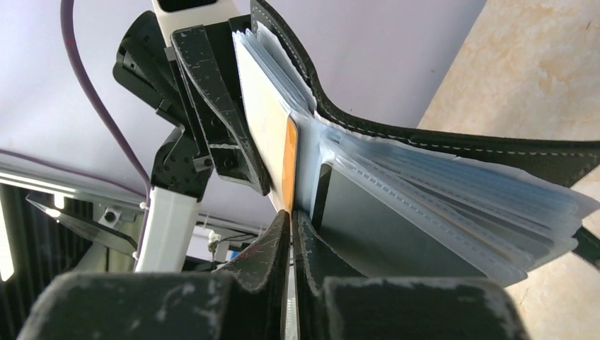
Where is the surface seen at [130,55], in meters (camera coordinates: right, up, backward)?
(-0.147, 0.101, -0.262)

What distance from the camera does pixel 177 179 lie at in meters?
0.326

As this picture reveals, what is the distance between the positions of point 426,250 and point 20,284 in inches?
165.20

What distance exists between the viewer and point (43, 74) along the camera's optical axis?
1.936ft

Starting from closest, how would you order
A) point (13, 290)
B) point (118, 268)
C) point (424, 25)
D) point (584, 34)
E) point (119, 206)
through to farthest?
1. point (584, 34)
2. point (424, 25)
3. point (119, 206)
4. point (13, 290)
5. point (118, 268)

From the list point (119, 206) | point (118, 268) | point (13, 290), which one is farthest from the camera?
point (118, 268)

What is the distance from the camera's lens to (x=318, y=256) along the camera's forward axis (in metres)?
0.088

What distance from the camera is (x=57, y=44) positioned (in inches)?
22.13

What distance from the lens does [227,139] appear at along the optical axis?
0.676 feet

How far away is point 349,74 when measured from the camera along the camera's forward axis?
2.004 ft

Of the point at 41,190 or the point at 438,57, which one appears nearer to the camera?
the point at 438,57

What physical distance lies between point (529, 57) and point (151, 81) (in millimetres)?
448

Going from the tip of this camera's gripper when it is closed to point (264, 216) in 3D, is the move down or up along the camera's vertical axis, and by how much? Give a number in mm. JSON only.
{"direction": "down", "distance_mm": 93}

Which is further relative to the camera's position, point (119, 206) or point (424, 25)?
point (119, 206)

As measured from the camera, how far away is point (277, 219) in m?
0.125

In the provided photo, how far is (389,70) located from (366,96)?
0.221 ft

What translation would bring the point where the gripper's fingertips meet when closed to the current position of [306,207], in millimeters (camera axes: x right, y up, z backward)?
(7, 6, 22)

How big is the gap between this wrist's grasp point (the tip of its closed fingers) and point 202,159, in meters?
0.109

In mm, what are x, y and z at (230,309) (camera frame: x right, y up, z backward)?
(-8, -16, -36)

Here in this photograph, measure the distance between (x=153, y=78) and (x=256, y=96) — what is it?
0.620ft

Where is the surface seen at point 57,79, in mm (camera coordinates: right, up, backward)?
(-477, 182, -595)

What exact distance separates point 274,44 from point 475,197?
0.282 ft

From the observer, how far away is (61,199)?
68.8cm

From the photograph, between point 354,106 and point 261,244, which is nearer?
point 261,244

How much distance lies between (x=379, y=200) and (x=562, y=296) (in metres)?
0.312

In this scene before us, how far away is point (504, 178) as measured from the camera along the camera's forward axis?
87 mm

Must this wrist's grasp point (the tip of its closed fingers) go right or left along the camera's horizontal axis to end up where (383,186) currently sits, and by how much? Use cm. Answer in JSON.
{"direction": "right", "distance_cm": 2.9}
